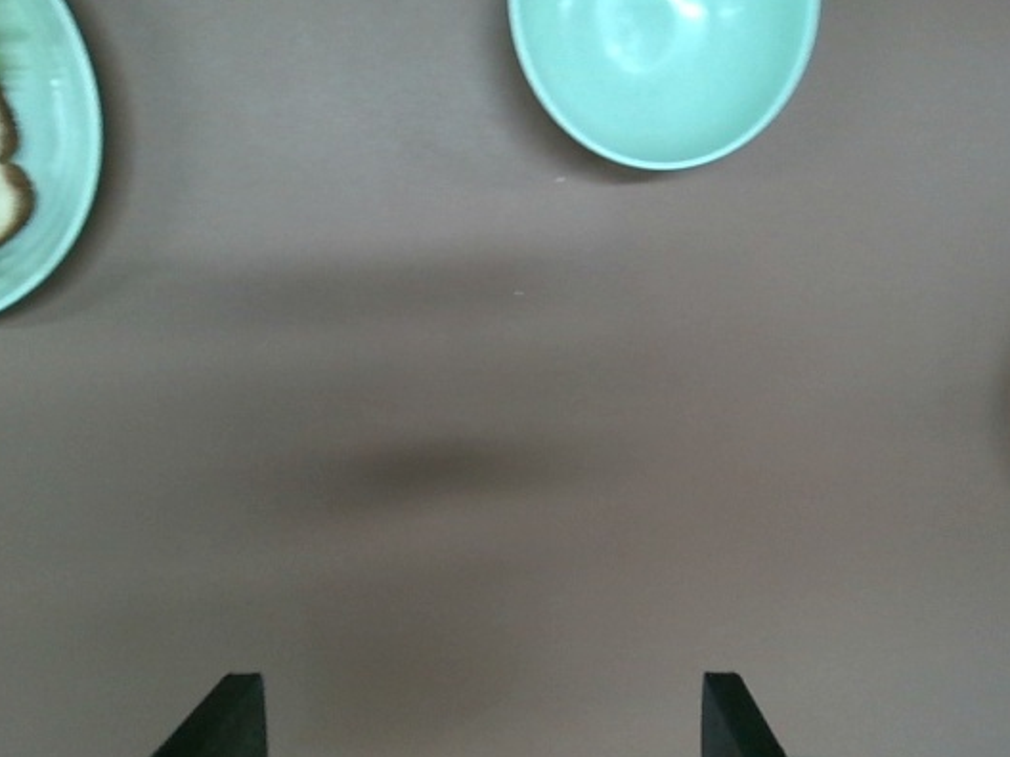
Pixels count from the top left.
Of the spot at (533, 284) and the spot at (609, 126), the spot at (533, 284) is lower.
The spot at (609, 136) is 3 cm above the table.
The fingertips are 25 cm off the table.
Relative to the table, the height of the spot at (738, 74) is 3 cm.
